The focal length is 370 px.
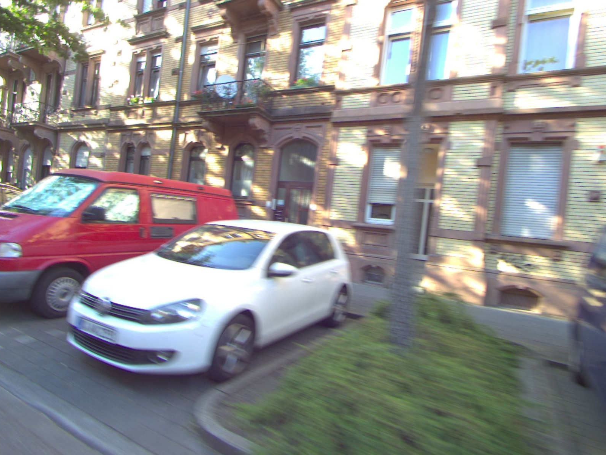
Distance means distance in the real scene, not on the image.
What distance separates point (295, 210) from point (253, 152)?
2489 mm

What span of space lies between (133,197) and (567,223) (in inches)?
345

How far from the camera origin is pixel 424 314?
4.76 metres

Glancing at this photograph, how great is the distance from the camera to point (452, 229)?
9.27 metres

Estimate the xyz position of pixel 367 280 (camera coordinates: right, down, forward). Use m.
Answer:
(1.76, 1.40, 10.27)

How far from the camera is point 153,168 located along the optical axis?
47.8ft

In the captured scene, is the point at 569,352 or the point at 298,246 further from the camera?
the point at 569,352

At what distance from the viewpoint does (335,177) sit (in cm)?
1084

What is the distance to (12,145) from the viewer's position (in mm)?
19920

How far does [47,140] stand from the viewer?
707 inches

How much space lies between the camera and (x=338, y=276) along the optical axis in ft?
18.1

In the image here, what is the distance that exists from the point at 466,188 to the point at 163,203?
6.99m

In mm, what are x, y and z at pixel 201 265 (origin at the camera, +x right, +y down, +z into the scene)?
(-1087, 391, 3960)

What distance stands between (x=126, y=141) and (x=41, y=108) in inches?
312

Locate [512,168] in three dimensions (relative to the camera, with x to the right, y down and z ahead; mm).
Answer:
(4986, -1349, 9080)

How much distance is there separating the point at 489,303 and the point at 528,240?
1.62m

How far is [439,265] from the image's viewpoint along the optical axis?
9215 millimetres

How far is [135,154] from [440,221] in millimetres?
12042

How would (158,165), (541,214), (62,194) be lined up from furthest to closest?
(158,165) > (541,214) > (62,194)

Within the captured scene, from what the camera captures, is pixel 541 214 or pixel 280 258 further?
pixel 541 214

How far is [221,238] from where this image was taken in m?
5.39

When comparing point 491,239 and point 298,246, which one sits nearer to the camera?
point 298,246

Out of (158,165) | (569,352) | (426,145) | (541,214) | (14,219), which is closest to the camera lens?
(426,145)
